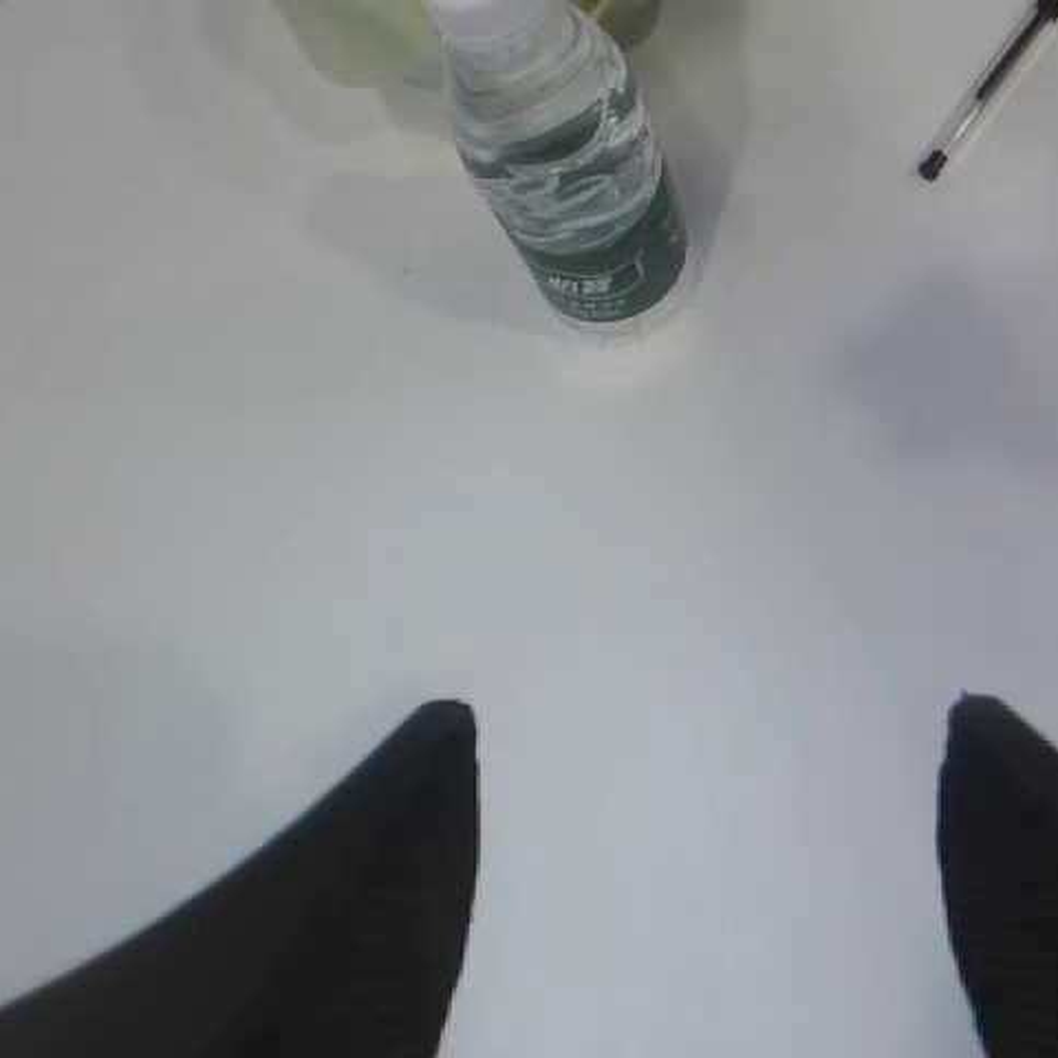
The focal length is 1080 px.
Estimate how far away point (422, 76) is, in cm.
46.5
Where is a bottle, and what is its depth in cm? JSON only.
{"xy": [560, 153], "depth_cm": 30.5}
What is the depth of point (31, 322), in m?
0.466
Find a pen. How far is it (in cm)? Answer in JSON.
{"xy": [1021, 54], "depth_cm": 43.1}
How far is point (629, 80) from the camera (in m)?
0.311
